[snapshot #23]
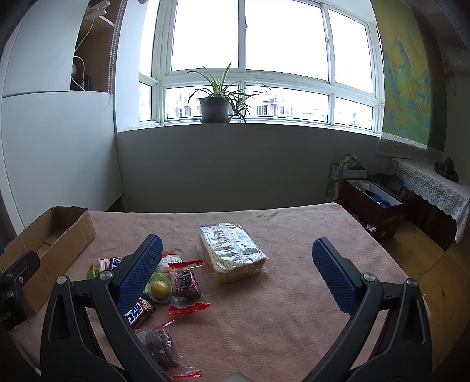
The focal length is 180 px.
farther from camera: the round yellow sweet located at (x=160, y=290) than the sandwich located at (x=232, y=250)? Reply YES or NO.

NO

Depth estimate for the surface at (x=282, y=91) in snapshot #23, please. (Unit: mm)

1422 mm

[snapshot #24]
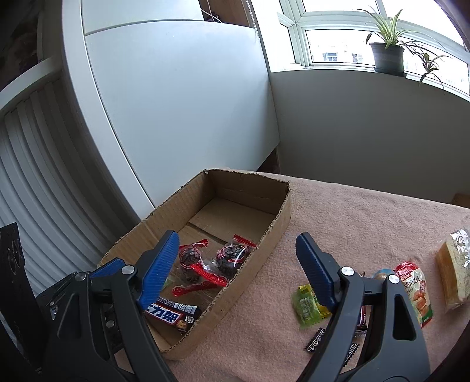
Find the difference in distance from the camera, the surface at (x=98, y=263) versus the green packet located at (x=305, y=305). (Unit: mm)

180 mm

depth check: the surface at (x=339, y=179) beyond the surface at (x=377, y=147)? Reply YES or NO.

YES

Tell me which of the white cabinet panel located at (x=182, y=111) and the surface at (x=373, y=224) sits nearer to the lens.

The surface at (x=373, y=224)

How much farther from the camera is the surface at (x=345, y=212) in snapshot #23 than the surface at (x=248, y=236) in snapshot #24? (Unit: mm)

144 mm

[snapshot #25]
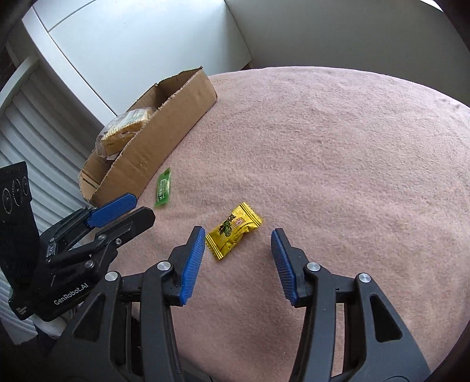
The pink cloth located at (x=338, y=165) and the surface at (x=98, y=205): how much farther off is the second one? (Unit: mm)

36 mm

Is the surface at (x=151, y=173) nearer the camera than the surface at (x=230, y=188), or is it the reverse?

The surface at (x=230, y=188)

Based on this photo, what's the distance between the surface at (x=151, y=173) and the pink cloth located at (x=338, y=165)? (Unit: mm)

223 mm

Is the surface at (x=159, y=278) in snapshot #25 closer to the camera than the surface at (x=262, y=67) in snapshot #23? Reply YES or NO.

YES

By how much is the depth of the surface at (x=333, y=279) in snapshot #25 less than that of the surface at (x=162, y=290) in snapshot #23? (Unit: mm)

133 mm

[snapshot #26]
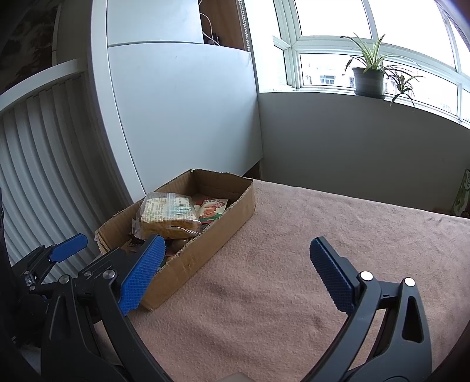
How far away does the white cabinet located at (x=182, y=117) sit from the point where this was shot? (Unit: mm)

435 mm

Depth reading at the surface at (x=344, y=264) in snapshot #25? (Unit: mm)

98 mm

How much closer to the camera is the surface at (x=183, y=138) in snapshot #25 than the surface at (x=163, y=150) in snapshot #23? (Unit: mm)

521 mm

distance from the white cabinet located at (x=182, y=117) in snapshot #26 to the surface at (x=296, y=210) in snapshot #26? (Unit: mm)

357 mm

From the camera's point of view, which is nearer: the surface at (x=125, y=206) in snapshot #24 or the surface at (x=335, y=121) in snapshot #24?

The surface at (x=125, y=206) in snapshot #24

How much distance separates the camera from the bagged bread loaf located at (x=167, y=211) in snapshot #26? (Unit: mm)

245 mm

